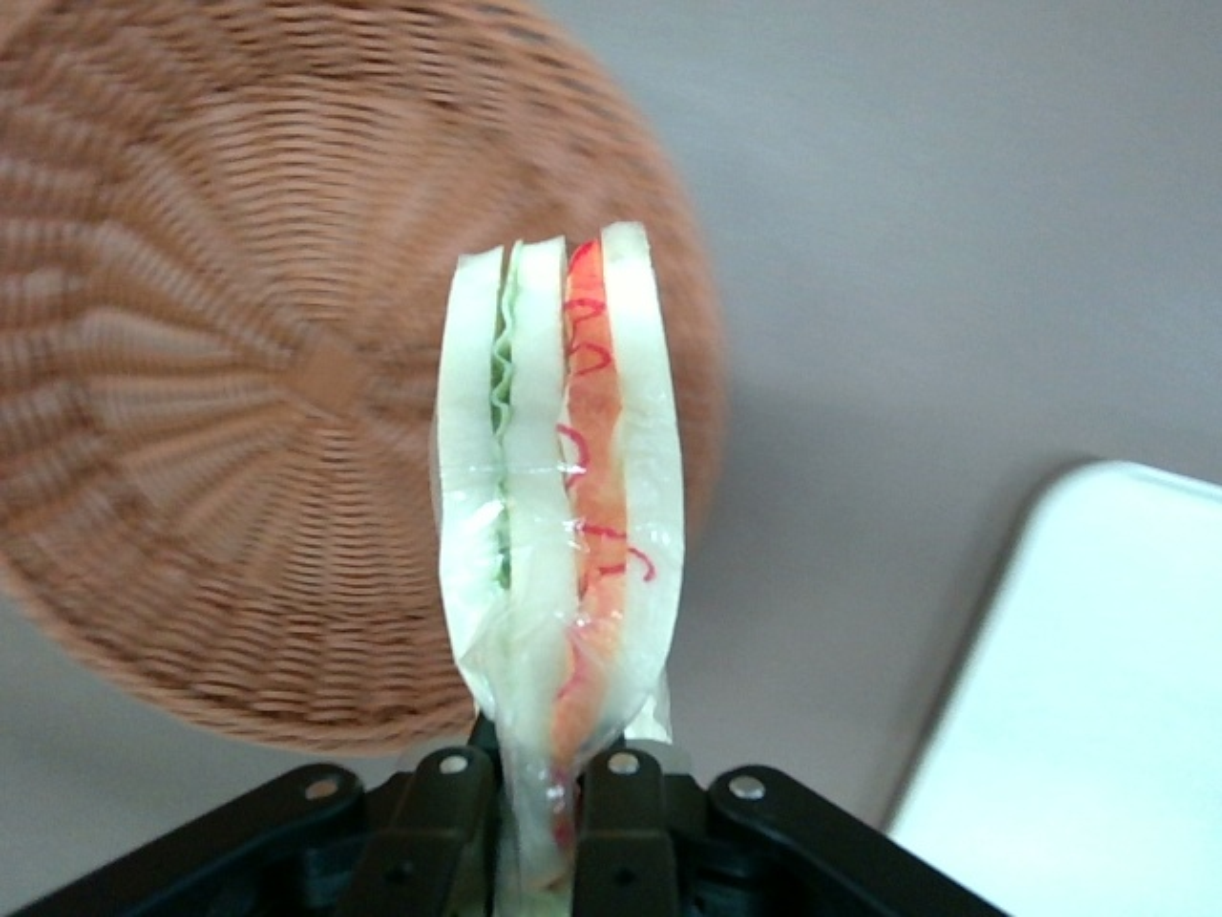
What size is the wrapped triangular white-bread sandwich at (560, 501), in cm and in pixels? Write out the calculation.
Actual span ≈ 11.5 cm
Edge pixels: (553, 239), (571, 864)
Apparent span = √((571 - 553)² + (864 - 239)²) = 625 px
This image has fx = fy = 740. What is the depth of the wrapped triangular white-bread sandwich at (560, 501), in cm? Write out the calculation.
Depth = focal length × actual span / apparent span = 740 × 11.5 / 625 = 13.6 cm
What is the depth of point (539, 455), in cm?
13.4
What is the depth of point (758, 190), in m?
0.285
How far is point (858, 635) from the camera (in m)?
0.337
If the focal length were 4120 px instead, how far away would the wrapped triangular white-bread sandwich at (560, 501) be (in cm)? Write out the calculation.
Depth = focal length × actual span / apparent span = 4120 × 11.5 / 625 = 75.8 cm
